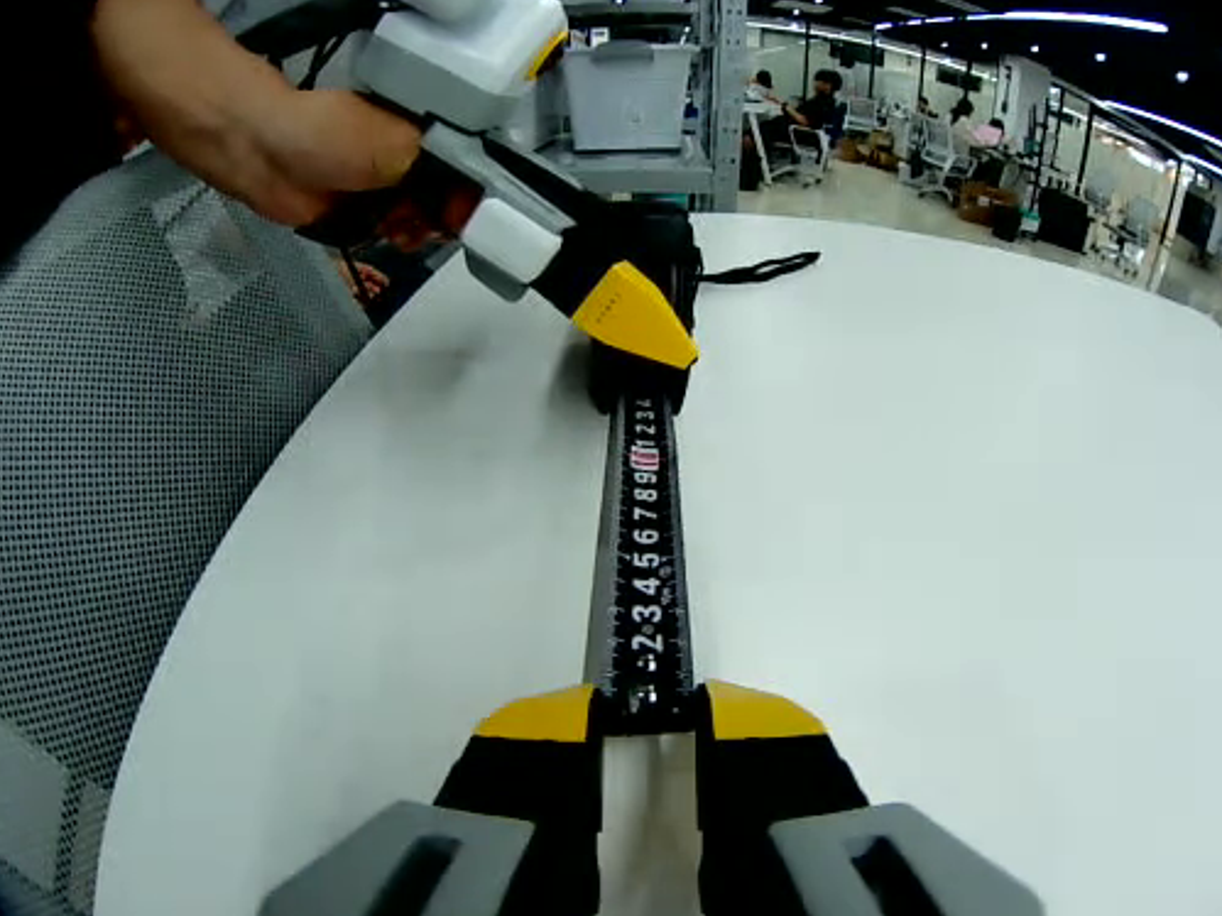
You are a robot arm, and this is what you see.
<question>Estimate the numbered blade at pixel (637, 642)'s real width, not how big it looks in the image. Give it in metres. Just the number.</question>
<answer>0.024</answer>
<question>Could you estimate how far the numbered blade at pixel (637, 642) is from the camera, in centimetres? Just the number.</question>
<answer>12.5</answer>
